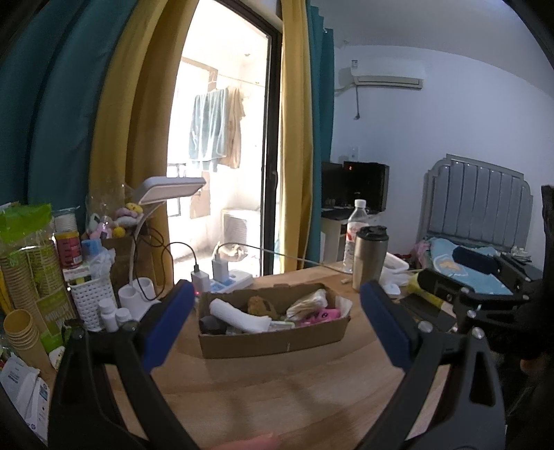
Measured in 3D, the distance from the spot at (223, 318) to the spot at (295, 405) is 7.1 inches.
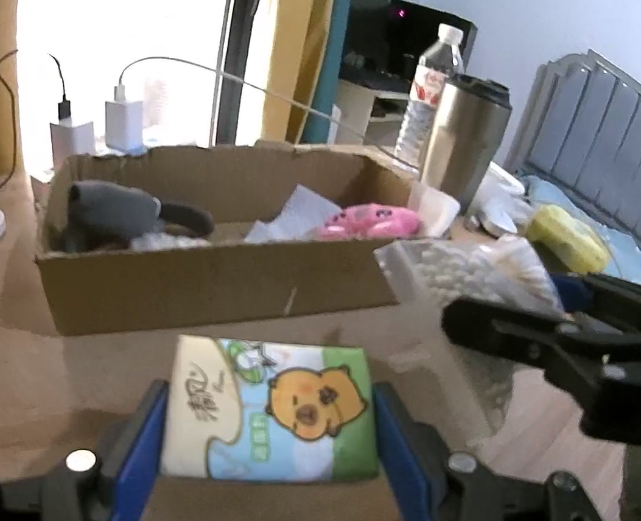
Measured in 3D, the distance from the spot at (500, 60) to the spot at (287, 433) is 88.0 inches.
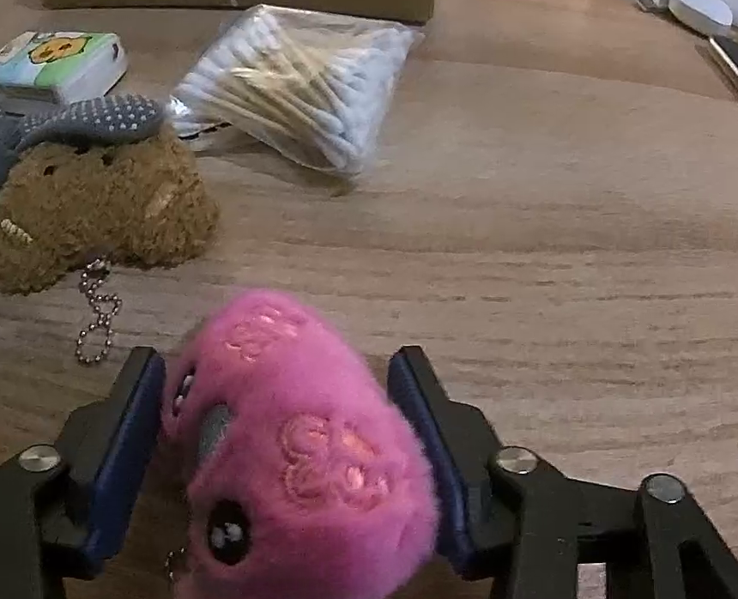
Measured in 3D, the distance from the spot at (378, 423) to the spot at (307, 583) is 1.1 inches.
